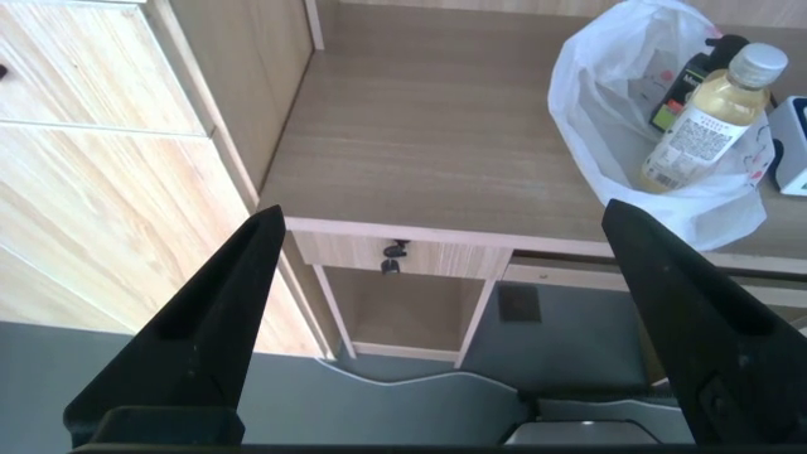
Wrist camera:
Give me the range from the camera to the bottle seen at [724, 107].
15.9 in
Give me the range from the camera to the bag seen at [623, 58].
23.3 in
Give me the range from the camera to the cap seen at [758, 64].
14.8 in
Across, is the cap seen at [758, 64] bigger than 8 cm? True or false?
false
